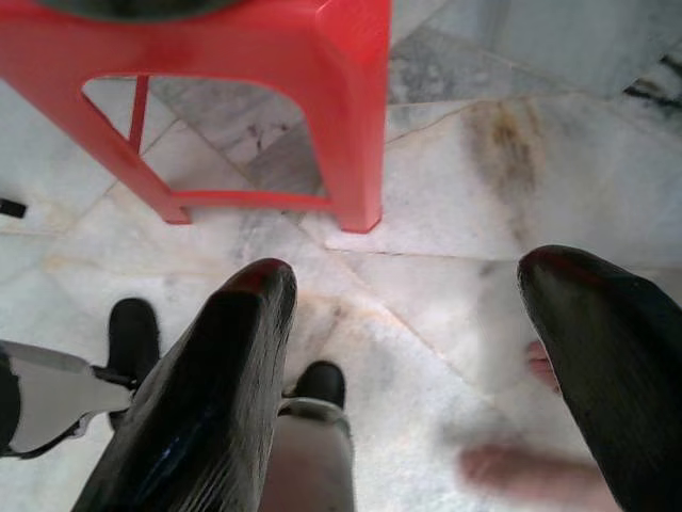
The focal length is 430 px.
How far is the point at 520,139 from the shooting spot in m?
0.673

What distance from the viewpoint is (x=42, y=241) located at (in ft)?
2.150

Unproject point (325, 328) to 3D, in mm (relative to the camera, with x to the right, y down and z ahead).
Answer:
(-24, 112, 642)

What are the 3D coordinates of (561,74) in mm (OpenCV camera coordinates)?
(349, -284, 683)

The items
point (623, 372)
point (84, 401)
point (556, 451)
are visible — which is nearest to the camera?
point (623, 372)

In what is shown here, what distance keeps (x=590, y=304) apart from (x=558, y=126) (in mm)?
703

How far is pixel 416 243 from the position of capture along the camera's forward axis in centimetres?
65.5

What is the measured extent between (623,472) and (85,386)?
0.489 meters

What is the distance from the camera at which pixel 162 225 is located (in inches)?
25.90

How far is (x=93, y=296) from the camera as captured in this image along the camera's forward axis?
648 millimetres

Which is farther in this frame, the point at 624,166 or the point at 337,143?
the point at 624,166

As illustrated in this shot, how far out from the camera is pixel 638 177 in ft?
2.196

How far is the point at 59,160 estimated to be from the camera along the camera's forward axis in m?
0.666

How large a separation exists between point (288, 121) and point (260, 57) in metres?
0.447

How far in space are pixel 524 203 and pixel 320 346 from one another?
1.248ft

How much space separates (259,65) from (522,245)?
532 mm

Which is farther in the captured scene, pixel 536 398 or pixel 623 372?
pixel 536 398

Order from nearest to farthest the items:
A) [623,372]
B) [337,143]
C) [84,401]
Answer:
[623,372], [337,143], [84,401]

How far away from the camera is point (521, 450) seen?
0.620m

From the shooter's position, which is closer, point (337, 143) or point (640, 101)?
point (337, 143)

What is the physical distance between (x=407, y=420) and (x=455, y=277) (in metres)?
0.220

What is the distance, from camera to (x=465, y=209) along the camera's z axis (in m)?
0.661

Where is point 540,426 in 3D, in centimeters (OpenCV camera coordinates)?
(28.9, 25.1, 62.3)
